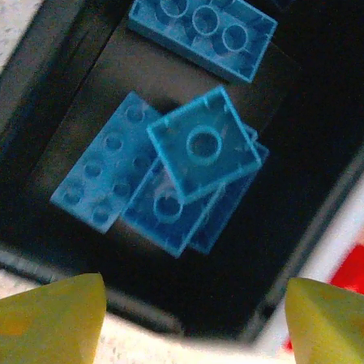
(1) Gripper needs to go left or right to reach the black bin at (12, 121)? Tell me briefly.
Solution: For the black bin at (12, 121), it's left.
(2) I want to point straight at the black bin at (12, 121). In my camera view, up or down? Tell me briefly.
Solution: Shift up.
